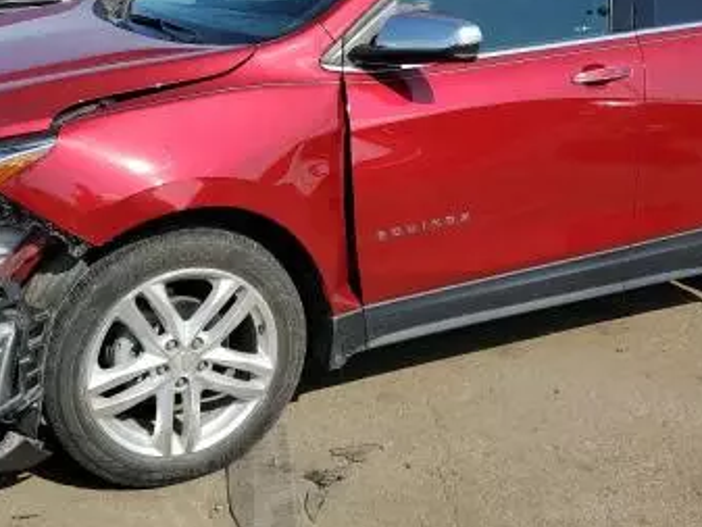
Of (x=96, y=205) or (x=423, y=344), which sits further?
(x=423, y=344)

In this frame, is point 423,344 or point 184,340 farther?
point 423,344

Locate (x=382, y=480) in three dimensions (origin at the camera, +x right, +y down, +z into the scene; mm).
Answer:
(100, 681, 3604)

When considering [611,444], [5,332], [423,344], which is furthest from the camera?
[423,344]

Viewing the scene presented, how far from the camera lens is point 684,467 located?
368cm

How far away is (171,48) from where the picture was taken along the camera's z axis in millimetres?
3612

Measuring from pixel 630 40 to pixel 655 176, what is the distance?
1.69 feet

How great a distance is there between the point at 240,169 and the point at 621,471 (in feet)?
5.14

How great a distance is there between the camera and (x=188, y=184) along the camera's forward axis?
10.7 ft

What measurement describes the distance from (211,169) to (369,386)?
50.7 inches

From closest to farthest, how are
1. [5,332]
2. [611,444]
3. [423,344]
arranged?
[5,332], [611,444], [423,344]

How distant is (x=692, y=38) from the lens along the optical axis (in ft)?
13.7

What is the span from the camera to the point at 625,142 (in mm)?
4029

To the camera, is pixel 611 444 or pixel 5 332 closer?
pixel 5 332

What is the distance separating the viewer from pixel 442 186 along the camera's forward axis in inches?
144

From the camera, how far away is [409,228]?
3.67 meters

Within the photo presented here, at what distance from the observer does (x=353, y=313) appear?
3716 millimetres

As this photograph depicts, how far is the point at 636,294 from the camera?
5.17 metres

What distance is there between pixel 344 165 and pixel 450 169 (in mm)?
379

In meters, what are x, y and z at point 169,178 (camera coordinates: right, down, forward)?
(-0.52, -0.25, 3.23)

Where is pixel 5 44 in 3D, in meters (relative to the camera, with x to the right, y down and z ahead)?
(-1.20, -0.76, 3.92)

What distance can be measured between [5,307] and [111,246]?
34 cm

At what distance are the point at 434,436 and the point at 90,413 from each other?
1.18 m
